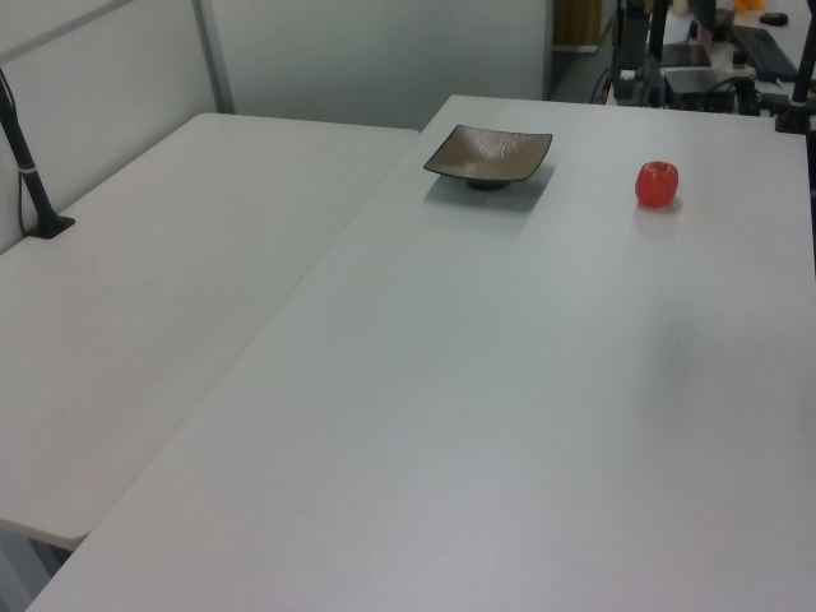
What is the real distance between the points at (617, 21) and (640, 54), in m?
0.063
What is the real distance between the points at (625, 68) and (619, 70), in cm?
1.8
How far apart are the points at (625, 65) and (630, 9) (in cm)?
6.7
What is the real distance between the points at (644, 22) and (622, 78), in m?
0.072
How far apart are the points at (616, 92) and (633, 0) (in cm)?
10.7
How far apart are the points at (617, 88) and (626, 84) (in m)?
0.014
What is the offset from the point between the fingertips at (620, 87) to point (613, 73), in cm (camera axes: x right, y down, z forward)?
0.1, -2.9, 3.4
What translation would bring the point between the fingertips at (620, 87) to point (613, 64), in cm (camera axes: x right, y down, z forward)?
-0.1, -3.9, 2.8
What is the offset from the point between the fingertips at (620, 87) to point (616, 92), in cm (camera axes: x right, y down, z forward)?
-1.7, 1.9, -4.4
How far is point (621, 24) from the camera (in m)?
0.947
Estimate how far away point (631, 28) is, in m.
0.908
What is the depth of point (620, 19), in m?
0.948
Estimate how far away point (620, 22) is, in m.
0.947
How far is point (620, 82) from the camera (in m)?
0.953
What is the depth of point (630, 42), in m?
0.912
